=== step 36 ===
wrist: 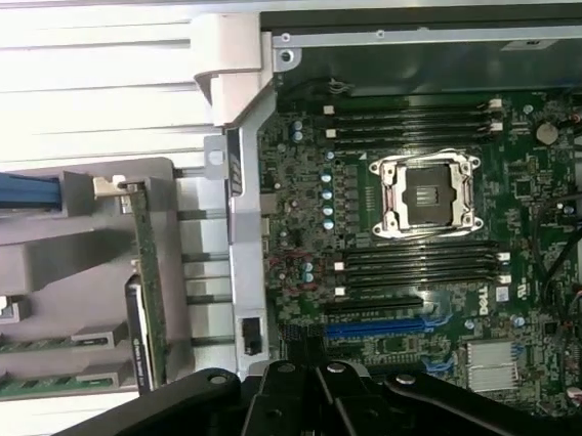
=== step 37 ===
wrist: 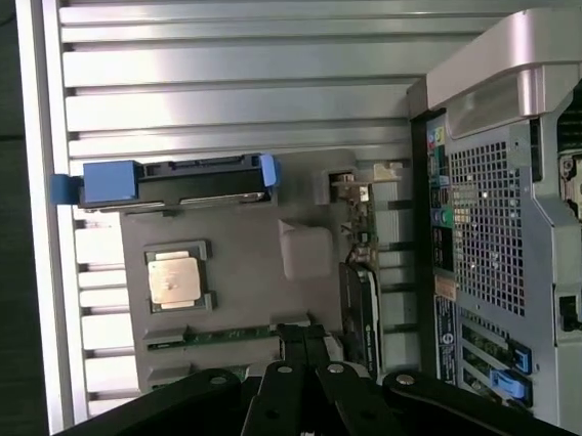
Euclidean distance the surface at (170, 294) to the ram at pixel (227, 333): 6.3 cm
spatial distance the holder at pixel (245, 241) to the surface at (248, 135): 9.8 cm
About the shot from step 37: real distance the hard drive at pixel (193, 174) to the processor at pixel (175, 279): 16.1 cm
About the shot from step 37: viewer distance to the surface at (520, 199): 24.6 cm
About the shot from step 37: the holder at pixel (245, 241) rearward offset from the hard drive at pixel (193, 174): 15.0 cm
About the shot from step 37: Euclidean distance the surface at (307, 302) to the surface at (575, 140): 29.3 cm
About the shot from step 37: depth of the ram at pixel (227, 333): 36.7 cm
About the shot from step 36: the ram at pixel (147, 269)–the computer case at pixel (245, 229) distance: 12.9 cm
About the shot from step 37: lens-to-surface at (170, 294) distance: 35.0 cm
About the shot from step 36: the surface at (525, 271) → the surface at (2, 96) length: 50.7 cm
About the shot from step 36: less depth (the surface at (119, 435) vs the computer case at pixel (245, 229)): the surface at (119, 435)
